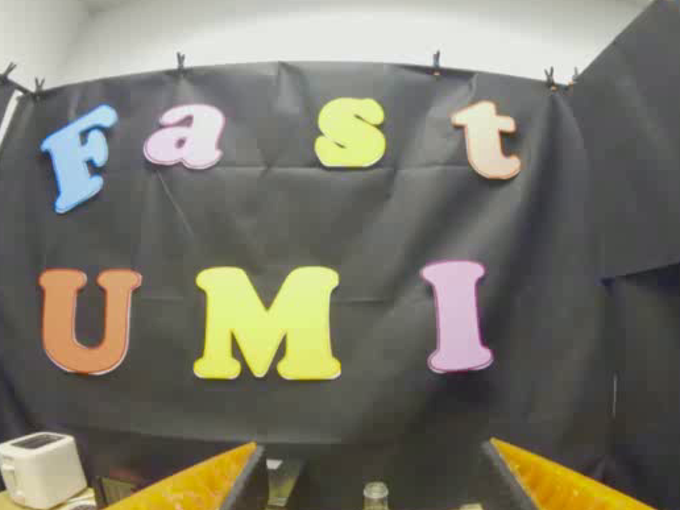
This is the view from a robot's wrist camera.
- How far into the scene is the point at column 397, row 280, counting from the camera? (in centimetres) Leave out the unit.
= 106
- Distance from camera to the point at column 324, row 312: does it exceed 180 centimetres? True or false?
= false
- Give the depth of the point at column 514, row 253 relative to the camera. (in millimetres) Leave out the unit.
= 1070
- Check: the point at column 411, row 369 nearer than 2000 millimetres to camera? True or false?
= true
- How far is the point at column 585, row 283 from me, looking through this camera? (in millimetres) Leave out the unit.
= 1048
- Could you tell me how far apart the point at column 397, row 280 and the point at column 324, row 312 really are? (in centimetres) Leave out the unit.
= 21
